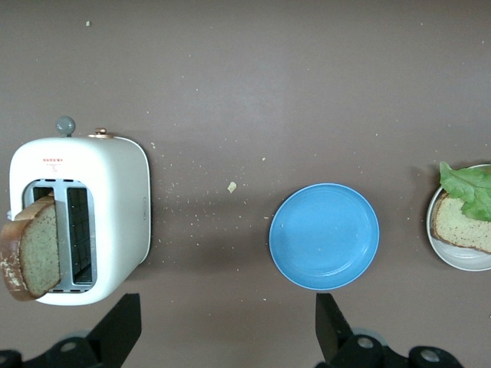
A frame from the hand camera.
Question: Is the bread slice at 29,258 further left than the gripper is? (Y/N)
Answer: Y

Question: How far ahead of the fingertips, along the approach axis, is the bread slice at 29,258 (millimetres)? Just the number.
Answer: 156

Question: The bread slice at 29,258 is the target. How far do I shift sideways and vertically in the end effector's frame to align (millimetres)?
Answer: left: 230, down: 30

